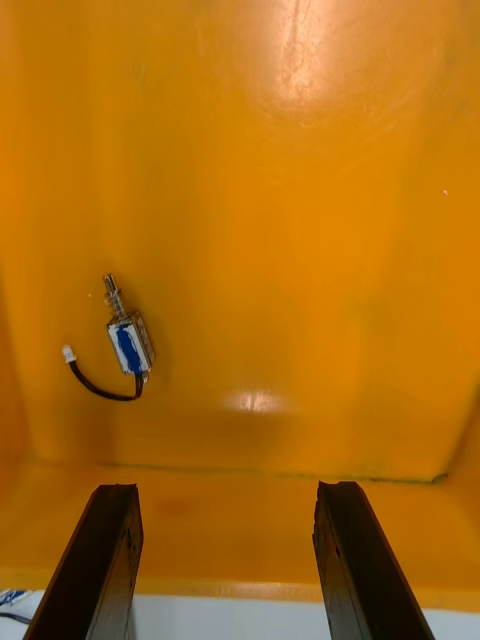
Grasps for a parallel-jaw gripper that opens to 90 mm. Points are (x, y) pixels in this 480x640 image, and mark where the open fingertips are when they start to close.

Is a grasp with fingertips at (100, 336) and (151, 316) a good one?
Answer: Yes

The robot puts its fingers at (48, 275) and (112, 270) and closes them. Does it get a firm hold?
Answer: No

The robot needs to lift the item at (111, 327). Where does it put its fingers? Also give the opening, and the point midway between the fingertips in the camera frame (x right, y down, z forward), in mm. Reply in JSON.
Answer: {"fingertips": [[91, 328], [162, 315]], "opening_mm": 39, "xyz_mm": [-54, 6, 206]}

